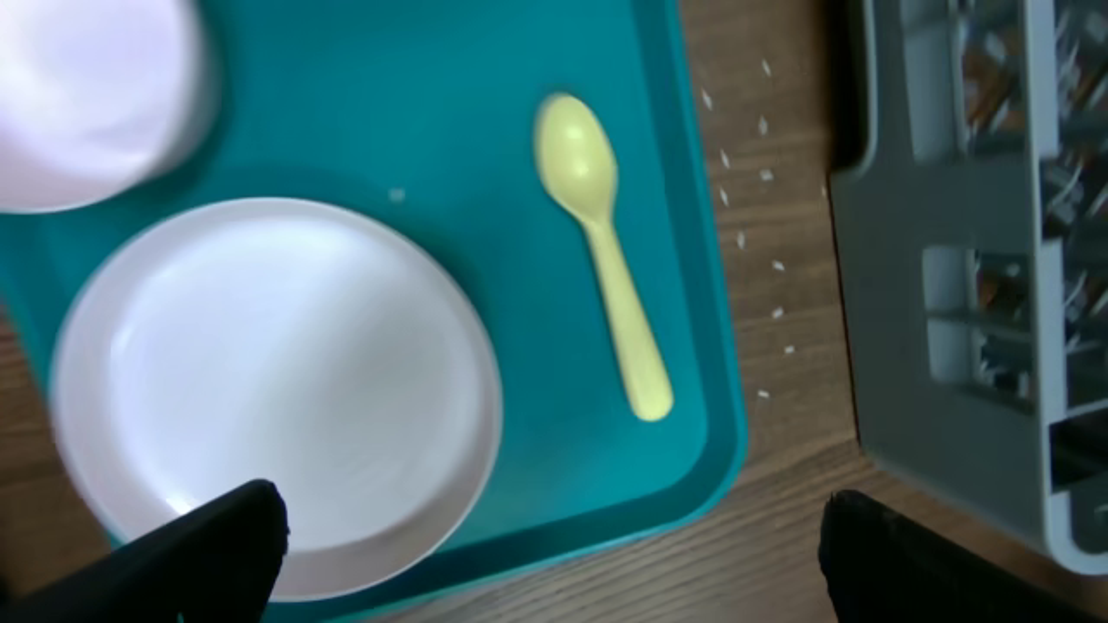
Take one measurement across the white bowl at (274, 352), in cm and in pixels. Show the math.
Real size ≈ 18.7 cm
Edge pixels: (72, 308), (488, 476)
Size in pixels = √((488 - 72)² + (476 - 308)²) = 449 px
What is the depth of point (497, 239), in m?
0.265
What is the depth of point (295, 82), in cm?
24.1
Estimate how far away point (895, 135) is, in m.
0.236
